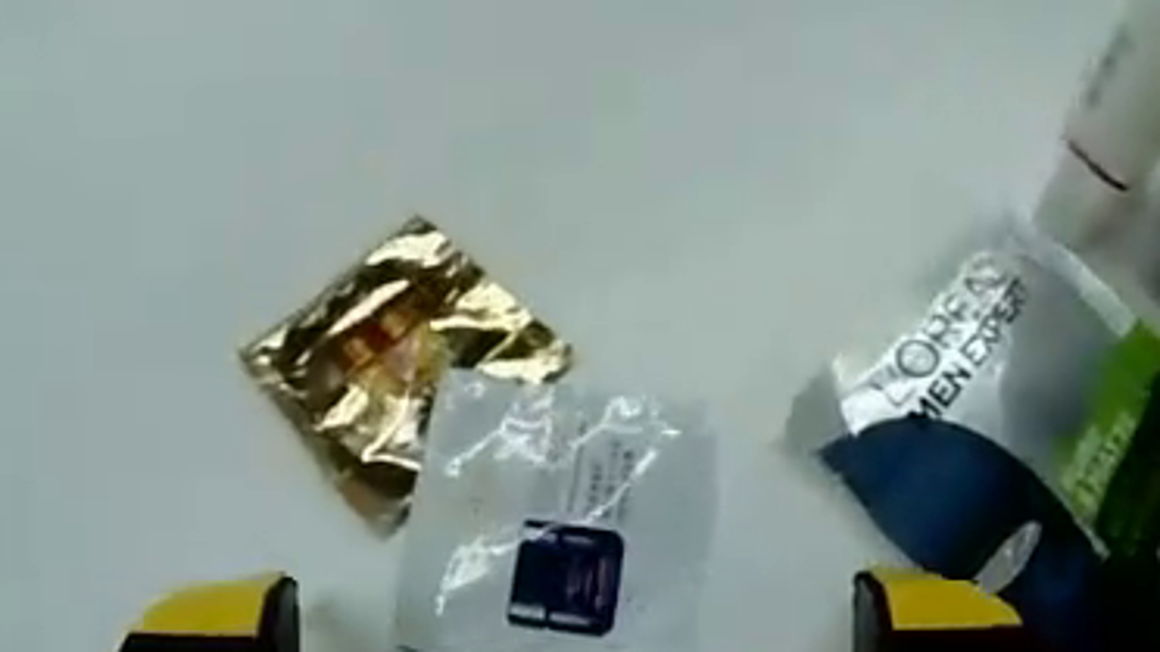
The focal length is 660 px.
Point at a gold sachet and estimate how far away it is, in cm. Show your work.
Position in the image: (350, 366)
Opposite edges: (310, 445), (490, 281)
Size in pixels = sqrt((490 - 310)^2 + (445 - 281)^2) = 244 px
True size ≈ 6.1 cm
Distance = focal length * true size / size in pixels = 660 * 6.1 / 244 = 16.5 cm
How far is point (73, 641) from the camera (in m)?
0.115
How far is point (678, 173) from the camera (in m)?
0.188
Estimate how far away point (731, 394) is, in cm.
14.9
